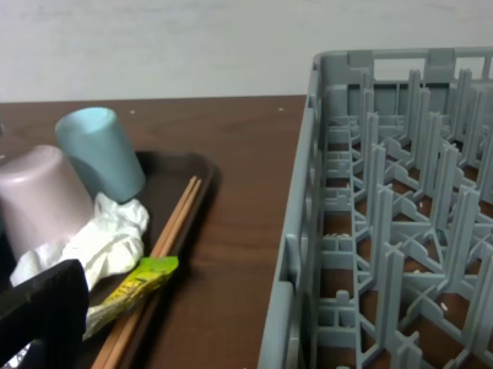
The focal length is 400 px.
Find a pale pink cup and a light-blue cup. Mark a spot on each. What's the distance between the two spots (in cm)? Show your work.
Pale pink cup: at (45, 205), depth ≈ 31.1 cm
Light-blue cup: at (95, 144), depth ≈ 37.0 cm
Difference in the image plane ≈ 5.0 cm
Depth difference = 37.0 − 31.1 = 5.9 cm
Straight-line distance = √(difference in the image plane² + depth difference²) = √(5.0² + 5.9²) = 7.7 cm
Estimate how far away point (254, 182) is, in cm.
42.3
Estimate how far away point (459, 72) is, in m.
0.454
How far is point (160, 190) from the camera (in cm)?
41.7
